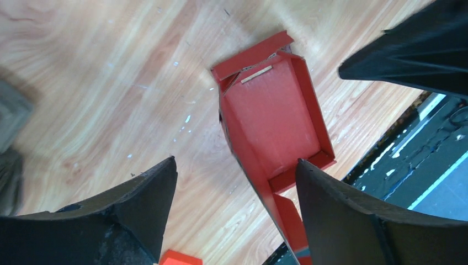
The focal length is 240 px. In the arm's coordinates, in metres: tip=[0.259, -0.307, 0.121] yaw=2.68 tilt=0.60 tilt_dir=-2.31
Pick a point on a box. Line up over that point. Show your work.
Box: pixel (270, 113)
Going straight down, the gripper lands at: (217, 119)
Offset right in the image ≈ 0.058 m
Offset up in the image ≈ 0.004 m
Image right, in the arm's axes = (cos(yaw), sin(yaw)) = (cos(2.68), sin(2.68)) = (-0.895, 0.445)
Image up, in the arm's axes = (-sin(yaw), cos(yaw)) = (-0.445, -0.895)
Move = offset right × image right + offset up × image up = 0.058 × (-0.895, 0.445) + 0.004 × (-0.445, -0.895) = (-0.054, 0.022) m
New position = tip + move = (0.259, -0.307) + (-0.054, 0.022) = (0.205, -0.285) m
Length of the move = √((-0.054)² + 0.022²) = 0.058 m
Lined up before the move (within 0.02 m)? 0.058 ≥ 0.02, so no
